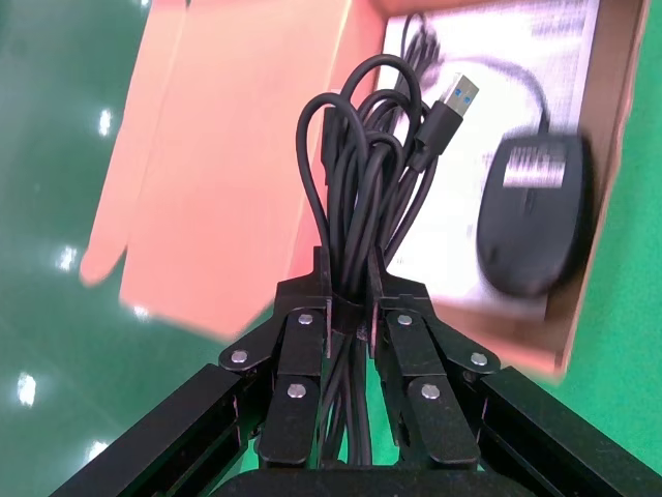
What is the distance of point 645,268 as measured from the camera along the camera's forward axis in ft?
0.780

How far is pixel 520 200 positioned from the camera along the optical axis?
25.6cm

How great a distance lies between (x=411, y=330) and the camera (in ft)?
0.381

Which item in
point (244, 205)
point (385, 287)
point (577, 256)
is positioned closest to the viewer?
point (385, 287)

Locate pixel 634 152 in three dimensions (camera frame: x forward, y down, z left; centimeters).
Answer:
(24.6, -5.2, -16.5)

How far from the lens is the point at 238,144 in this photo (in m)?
0.341

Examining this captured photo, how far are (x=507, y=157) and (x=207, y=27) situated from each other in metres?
0.268

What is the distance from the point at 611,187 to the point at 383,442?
21.1 cm

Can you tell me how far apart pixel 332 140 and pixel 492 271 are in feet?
0.470

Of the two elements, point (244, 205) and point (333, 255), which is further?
point (244, 205)

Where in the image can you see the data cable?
(370, 207)

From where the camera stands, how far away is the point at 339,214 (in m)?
0.158

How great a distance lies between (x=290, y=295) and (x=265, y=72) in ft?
0.818

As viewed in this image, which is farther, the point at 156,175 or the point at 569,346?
the point at 156,175

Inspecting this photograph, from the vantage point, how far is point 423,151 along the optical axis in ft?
0.517

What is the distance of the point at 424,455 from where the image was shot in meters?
0.081

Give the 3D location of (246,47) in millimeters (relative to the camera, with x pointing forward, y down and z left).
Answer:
(349, -156, 66)

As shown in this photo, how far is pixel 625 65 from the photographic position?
0.833 feet
